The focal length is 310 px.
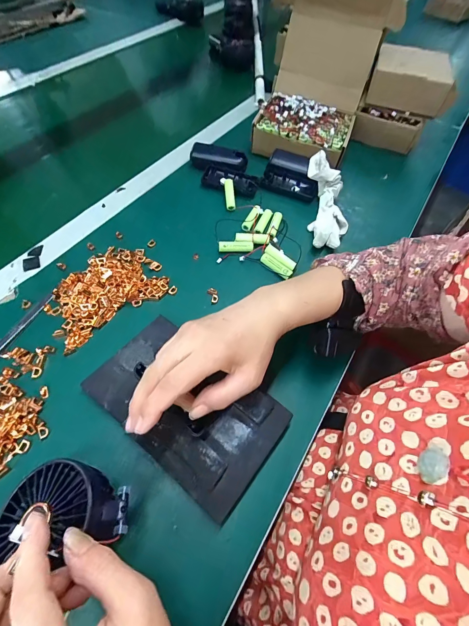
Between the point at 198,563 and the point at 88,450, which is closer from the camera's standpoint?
the point at 198,563

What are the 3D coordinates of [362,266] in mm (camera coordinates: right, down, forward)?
(140, -51, 335)

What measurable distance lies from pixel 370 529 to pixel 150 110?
180.2 centimetres

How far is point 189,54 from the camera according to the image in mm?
1104

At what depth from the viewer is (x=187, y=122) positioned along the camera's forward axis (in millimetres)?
1496

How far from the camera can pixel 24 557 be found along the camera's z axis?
166 mm

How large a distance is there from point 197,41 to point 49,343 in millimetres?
1177

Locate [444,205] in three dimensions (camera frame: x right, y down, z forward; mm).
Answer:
(975, -497, 1417)

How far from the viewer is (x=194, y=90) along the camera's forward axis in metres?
1.29

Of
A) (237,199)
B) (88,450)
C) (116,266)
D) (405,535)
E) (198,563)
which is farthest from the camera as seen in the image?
(237,199)

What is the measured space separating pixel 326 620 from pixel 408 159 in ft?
2.32

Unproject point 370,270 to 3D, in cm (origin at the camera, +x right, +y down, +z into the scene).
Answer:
(14.8, -4.6, 33.2)

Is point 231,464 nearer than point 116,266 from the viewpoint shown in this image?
Yes

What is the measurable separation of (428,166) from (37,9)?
1250mm

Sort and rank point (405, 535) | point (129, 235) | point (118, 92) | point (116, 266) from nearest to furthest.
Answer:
point (405, 535) → point (116, 266) → point (129, 235) → point (118, 92)

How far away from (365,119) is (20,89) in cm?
78.0

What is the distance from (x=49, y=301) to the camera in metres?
0.38

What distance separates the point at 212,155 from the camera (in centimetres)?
52.2

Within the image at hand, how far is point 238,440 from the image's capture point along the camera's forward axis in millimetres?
293

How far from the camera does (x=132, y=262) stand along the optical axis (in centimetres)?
42.1

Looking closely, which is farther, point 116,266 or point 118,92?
point 118,92

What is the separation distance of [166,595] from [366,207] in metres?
0.58

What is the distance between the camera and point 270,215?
19.07 inches
